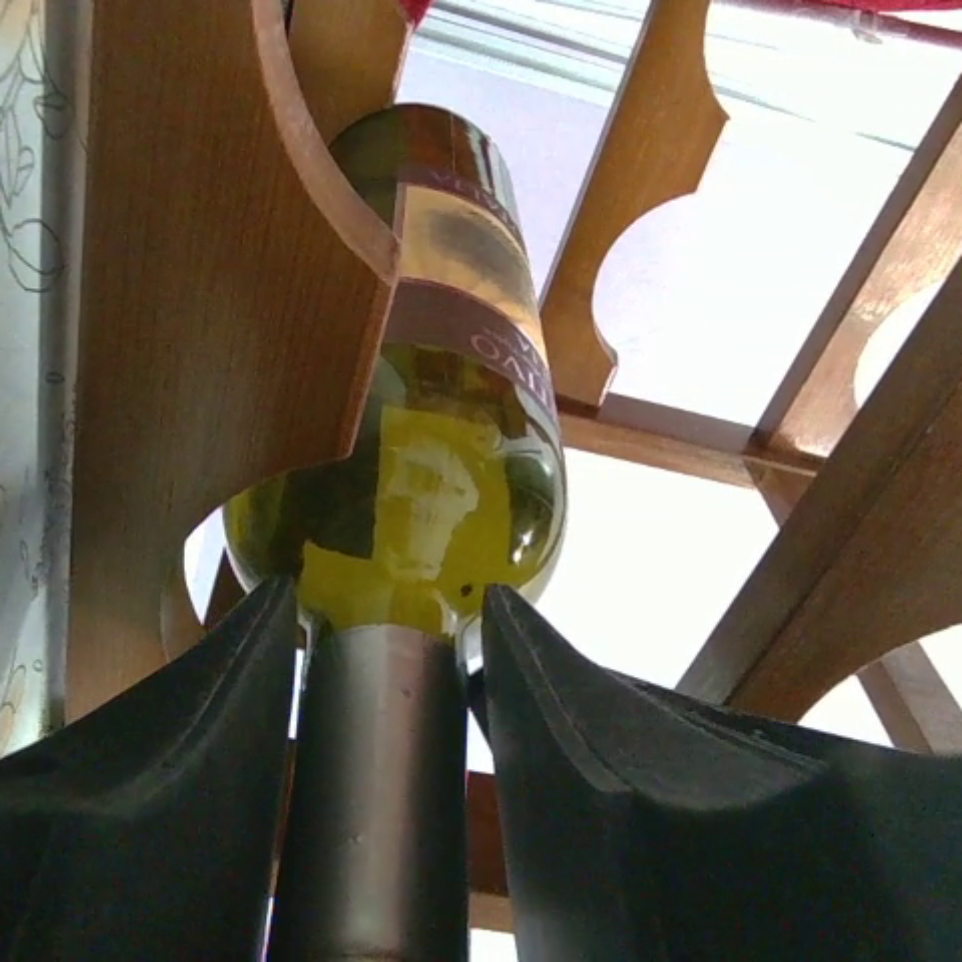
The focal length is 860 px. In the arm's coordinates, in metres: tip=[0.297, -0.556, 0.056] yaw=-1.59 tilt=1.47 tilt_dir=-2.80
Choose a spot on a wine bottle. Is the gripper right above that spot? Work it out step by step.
Wine bottle: pixel (441, 381)
Where the gripper would land: (390, 598)
Gap right in the picture: about 0.029 m
Gap up in the picture: about -0.031 m, after correcting for the viewing angle (in raw pixels, the point is above the landing spot)
Picture right, in the arm's axes = (cos(yaw), sin(yaw)) = (cos(-1.59), sin(-1.59)) = (-0.019, -1.000)
Picture up, in the arm's axes = (-sin(yaw), cos(yaw)) = (1.000, -0.019)
Move = gap right * picture right + gap up * picture up = 0.029 * (-0.019, -1.000) + (-0.031) * (1.000, -0.019) = (-0.032, -0.028) m
New position = tip + move = (0.297, -0.556) + (-0.032, -0.028) = (0.265, -0.584) m
Length of the move = sqrt((-0.032)^2 + (-0.028)^2) = 0.043 m
Lined up (within 0.02 m)? 0.043 >= 0.02, so no
